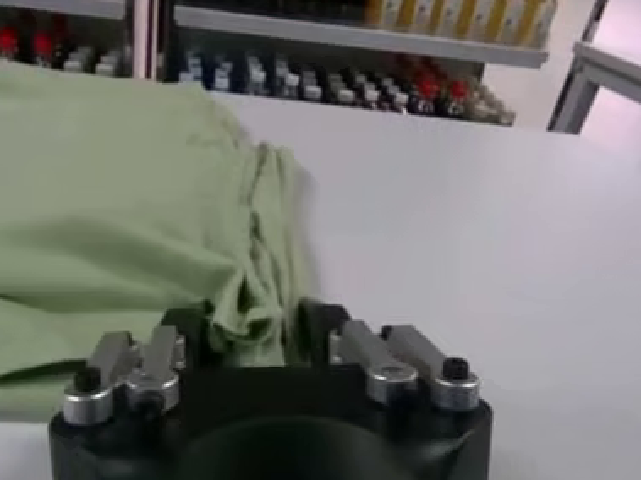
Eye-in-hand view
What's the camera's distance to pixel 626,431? 0.201 m
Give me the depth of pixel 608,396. 0.214 m
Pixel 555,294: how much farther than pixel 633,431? 0.063 m
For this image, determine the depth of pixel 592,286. 0.277 m
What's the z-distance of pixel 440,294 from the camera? 0.247 m
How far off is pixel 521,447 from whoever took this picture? 0.185 m
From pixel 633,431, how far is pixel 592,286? 0.089 m
